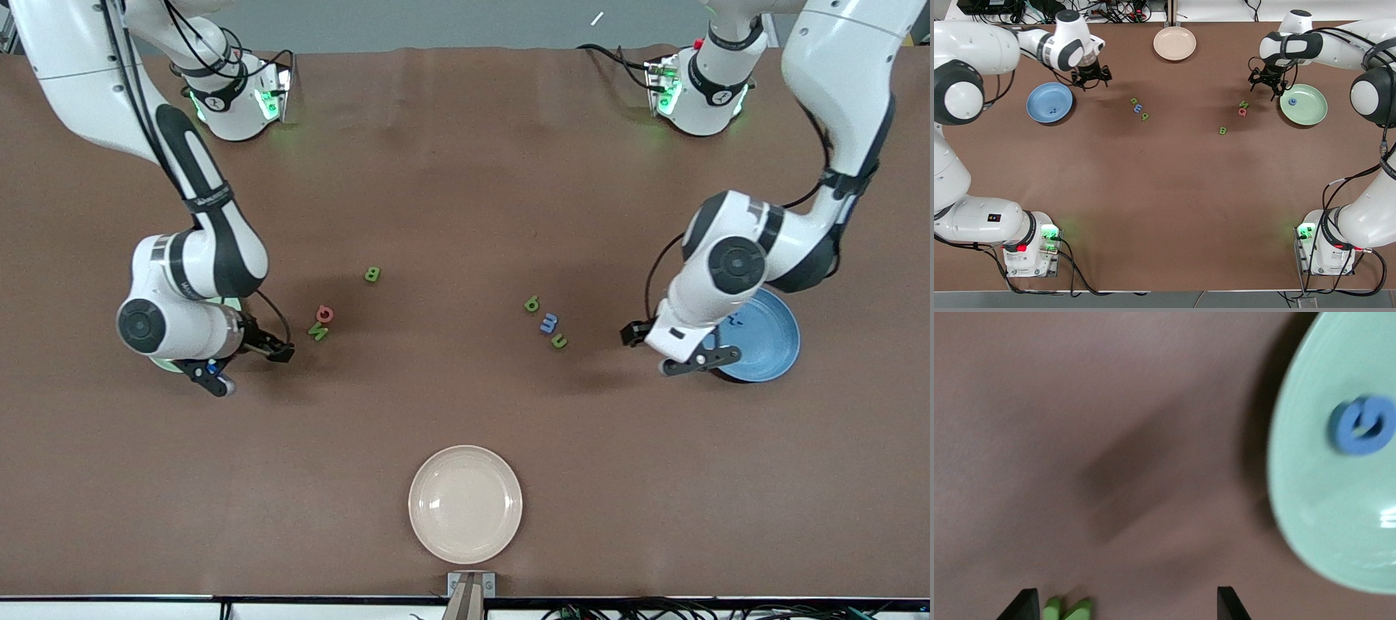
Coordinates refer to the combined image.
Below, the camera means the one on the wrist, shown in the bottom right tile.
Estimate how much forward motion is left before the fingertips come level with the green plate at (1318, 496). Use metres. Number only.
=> 0.016
